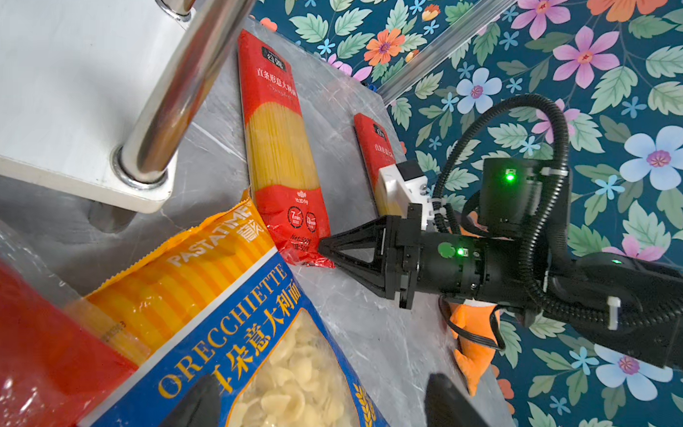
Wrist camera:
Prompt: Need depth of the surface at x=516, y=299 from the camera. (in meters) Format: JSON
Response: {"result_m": 0.28}

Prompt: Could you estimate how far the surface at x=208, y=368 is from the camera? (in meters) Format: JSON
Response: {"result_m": 0.18}

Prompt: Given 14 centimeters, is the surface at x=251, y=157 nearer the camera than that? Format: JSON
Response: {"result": false}

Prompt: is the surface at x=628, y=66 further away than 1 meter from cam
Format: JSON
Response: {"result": false}

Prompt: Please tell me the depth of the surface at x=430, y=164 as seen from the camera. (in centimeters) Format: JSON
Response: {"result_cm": 74}

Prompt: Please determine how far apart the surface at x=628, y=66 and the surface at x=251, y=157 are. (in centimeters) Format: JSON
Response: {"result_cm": 61}

